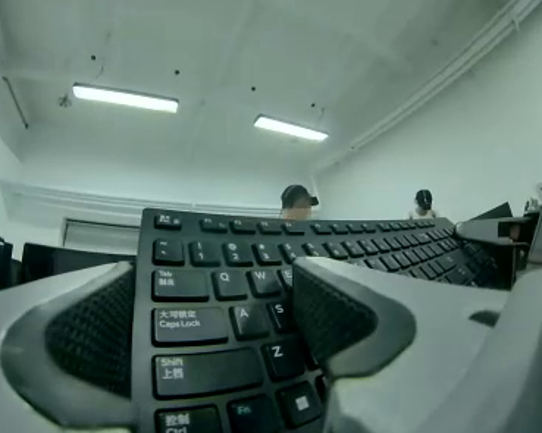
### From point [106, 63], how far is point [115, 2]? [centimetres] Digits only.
84

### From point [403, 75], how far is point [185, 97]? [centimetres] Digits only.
333

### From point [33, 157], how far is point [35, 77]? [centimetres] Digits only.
140

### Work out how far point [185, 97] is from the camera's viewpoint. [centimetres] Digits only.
248

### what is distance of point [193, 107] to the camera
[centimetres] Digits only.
278

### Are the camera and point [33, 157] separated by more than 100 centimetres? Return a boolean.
True

